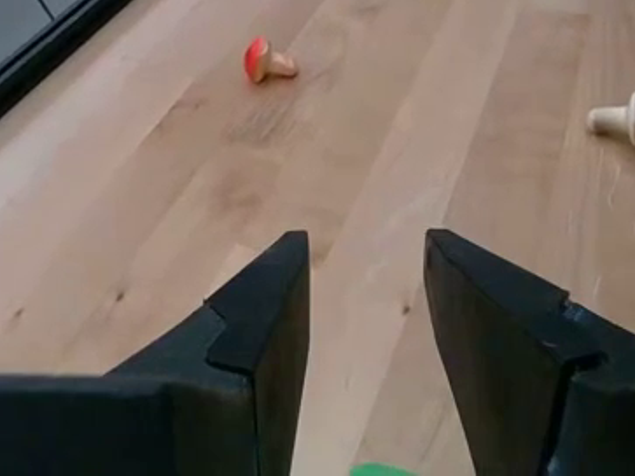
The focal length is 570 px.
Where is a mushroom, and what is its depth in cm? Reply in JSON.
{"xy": [632, 119], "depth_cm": 29.2}
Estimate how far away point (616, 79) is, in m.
0.34
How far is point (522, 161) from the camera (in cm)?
30.7
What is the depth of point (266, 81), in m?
0.38
